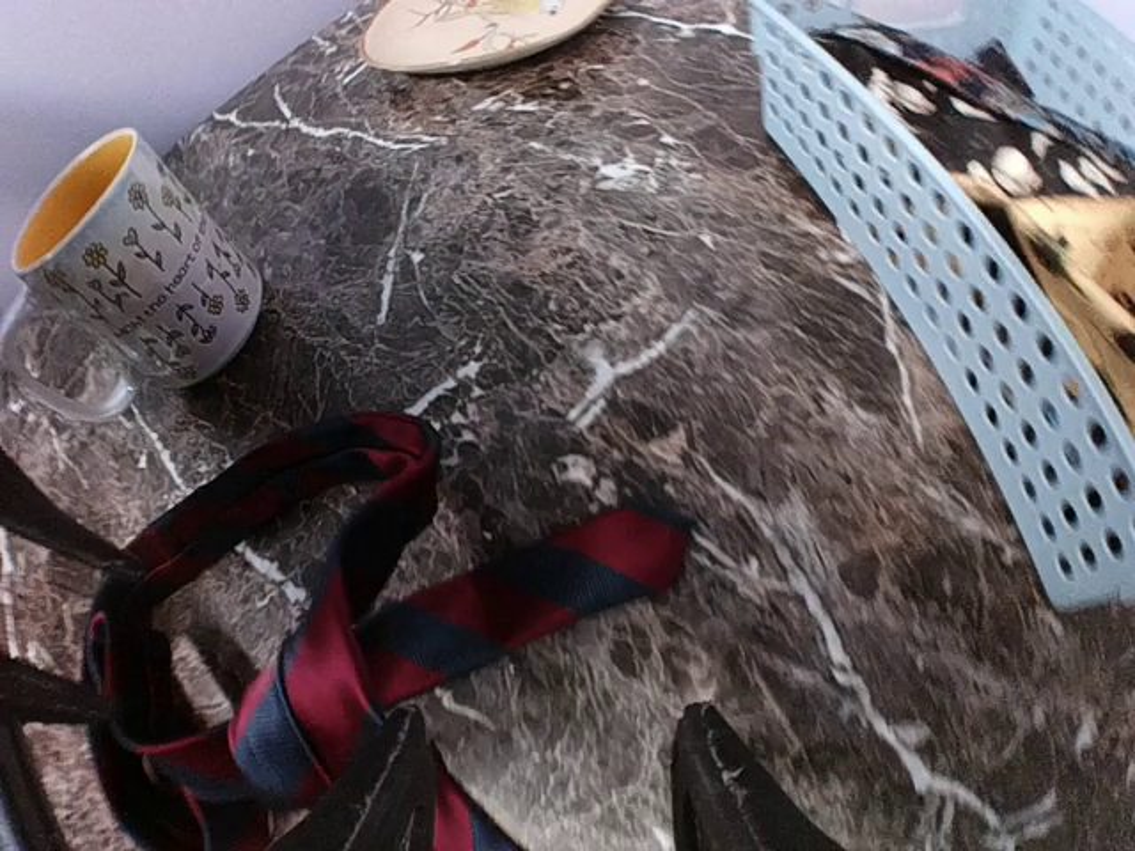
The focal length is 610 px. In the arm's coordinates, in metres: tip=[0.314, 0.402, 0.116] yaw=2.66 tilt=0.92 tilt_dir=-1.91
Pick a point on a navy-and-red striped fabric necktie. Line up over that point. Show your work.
Navy-and-red striped fabric necktie: at (187, 788)
Going straight down, the gripper lands at: (615, 720)
Gap right in the picture ≈ -0.142 m
Gap up in the picture ≈ -0.036 m
Picture right, in the arm's axes = (cos(yaw), sin(yaw)) = (cos(2.66), sin(2.66)) = (-0.886, 0.463)
Picture up, in the arm's axes = (-sin(yaw), cos(yaw)) = (-0.463, -0.886)
Move = gap right × picture right + gap up × picture up = -0.142 × (-0.886, 0.463) + (-0.036) × (-0.463, -0.886) = (0.142, -0.034) m
Target = tip + move = (0.314, 0.402) + (0.142, -0.034) = (0.456, 0.368) m
Length of the move = √(0.142² + (-0.034)²) = 0.146 m
Lined up already (within 0.02 m)? 0.146 ≥ 0.02, so no
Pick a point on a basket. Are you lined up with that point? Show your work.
Basket: at (1047, 424)
Going straight down, the gripper lands at: (615, 720)
Gap right in the picture ≈ 0.145 m
Gap up in the picture ≈ 0.068 m
Picture right, in the arm's axes = (cos(yaw), sin(yaw)) = (cos(2.66), sin(2.66)) = (-0.886, 0.463)
Picture up, in the arm's axes = (-sin(yaw), cos(yaw)) = (-0.463, -0.886)
Move = gap right × picture right + gap up × picture up = 0.145 × (-0.886, 0.463) + 0.068 × (-0.463, -0.886) = (-0.160, 0.007) m
Target = tip + move = (0.314, 0.402) + (-0.160, 0.007) = (0.154, 0.409) m
Length of the move = √((-0.160)² + 0.007²) = 0.160 m
Lined up (within 0.02 m)? 0.160 ≥ 0.02, so no
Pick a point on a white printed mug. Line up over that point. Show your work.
White printed mug: at (116, 247)
Going straight down, the gripper lands at: (615, 720)
Gap right in the picture ≈ -0.191 m
Gap up in the picture ≈ 0.167 m
Picture right, in the arm's axes = (cos(yaw), sin(yaw)) = (cos(2.66), sin(2.66)) = (-0.886, 0.463)
Picture up, in the arm's axes = (-sin(yaw), cos(yaw)) = (-0.463, -0.886)
Move = gap right × picture right + gap up × picture up = -0.191 × (-0.886, 0.463) + 0.167 × (-0.463, -0.886) = (0.092, -0.236) m
Target = tip + move = (0.314, 0.402) + (0.092, -0.236) = (0.406, 0.166) m
Length of the move = √(0.092² + (-0.236)²) = 0.253 m
Lined up already (within 0.02 m)? 0.253 ≥ 0.02, so no
